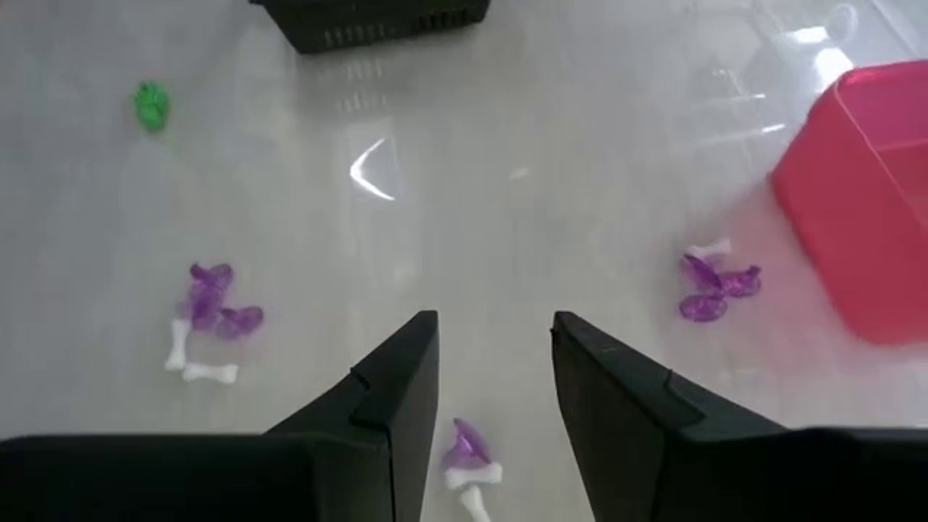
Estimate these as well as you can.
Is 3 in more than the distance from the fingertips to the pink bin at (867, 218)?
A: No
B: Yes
A
